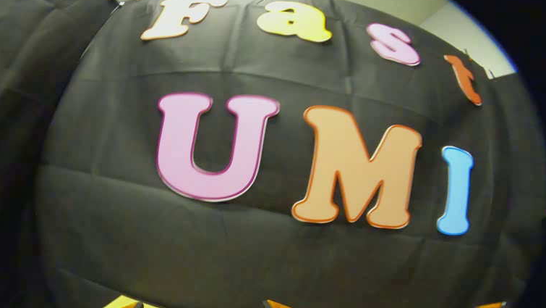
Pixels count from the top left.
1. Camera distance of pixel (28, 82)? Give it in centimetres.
About 38.4 centimetres
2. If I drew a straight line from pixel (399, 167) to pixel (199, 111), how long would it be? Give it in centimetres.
About 61.6 centimetres
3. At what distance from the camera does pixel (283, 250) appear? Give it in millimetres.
About 518 millimetres
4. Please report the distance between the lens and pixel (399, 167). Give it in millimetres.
About 628 millimetres
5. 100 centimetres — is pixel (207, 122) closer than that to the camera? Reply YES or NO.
YES
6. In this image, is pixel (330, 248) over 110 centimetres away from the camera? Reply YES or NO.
NO
